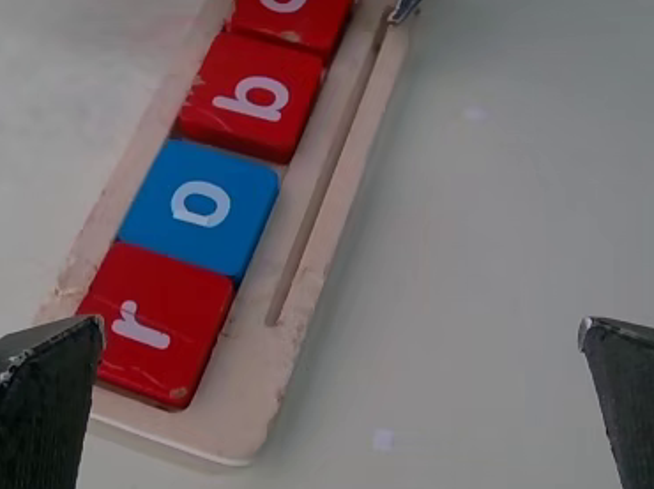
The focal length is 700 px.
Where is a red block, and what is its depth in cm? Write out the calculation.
Pixel: (165, 308)
Endpoints: (122, 387), (173, 259)
Size in pixels = sqrt((173 - 122)^2 + (387 - 259)^2) = 138 px
True size ≈ 3.2 cm
Depth = focal length * true size / size in pixels = 700 * 3.2 / 138 = 16.2 cm
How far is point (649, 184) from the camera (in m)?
0.19
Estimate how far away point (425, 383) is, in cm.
16.4
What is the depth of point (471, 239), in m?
0.18
